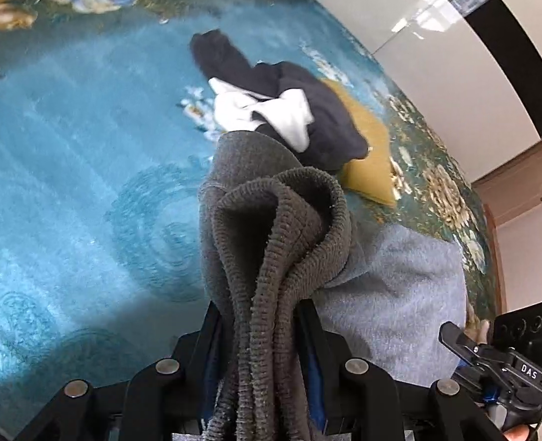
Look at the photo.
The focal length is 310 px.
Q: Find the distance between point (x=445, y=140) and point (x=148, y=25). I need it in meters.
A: roughly 1.775 meters
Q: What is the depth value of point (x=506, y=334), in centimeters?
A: Its depth is about 23.8 centimeters.
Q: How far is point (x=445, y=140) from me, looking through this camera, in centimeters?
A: Maybe 165.2 centimeters.
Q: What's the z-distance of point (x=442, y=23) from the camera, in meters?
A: Depth: 1.235 meters.
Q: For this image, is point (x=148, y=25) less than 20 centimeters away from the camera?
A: no
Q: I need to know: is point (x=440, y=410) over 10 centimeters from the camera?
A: no
